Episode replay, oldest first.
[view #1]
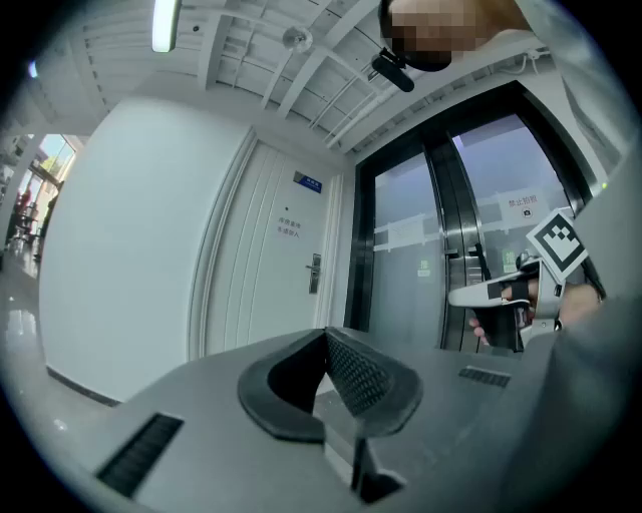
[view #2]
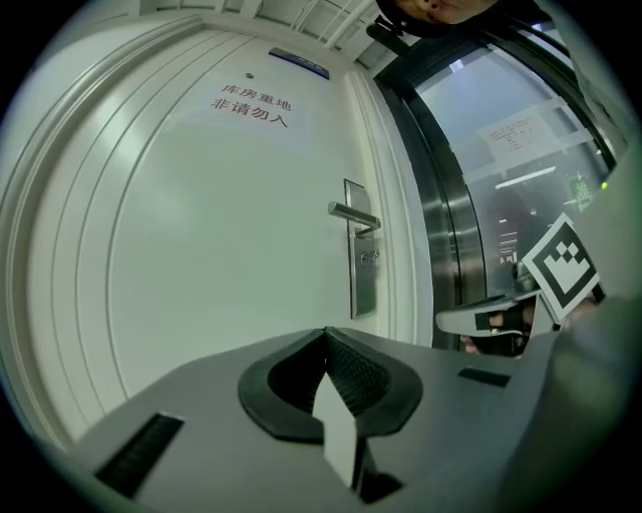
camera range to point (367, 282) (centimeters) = 33
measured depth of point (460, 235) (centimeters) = 49
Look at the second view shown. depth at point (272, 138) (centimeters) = 27
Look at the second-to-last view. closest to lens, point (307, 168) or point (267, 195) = point (267, 195)
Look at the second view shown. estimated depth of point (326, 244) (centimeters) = 30
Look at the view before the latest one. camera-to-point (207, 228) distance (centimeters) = 81
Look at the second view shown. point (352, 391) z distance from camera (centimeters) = 7
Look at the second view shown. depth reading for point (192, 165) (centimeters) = 19
